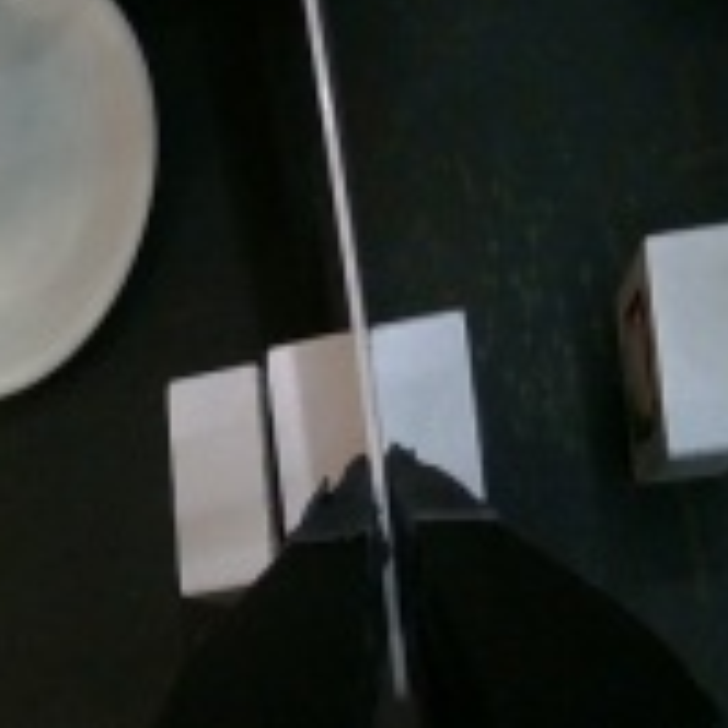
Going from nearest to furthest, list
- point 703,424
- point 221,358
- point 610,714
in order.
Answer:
point 610,714
point 703,424
point 221,358

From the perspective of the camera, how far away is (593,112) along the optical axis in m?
0.252

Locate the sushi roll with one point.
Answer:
(303,446)

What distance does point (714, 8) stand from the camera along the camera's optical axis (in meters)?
0.253

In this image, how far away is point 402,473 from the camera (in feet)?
0.438

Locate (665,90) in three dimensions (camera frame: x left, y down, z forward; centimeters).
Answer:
(-8.6, -5.8, 25.0)

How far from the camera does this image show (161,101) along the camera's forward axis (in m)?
0.269

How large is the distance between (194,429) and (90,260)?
0.071 metres

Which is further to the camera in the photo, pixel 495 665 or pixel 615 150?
pixel 615 150

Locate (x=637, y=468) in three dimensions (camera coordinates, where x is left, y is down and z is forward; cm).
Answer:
(-7.1, 2.1, 22.4)

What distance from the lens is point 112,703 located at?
0.237 m

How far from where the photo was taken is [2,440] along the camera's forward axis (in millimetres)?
255

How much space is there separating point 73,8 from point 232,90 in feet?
0.180

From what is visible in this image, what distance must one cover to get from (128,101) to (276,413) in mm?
103

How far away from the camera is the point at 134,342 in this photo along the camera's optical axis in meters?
0.256

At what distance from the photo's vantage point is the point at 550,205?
0.815 ft

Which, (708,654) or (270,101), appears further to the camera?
(270,101)

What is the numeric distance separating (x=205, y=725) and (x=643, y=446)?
165 mm
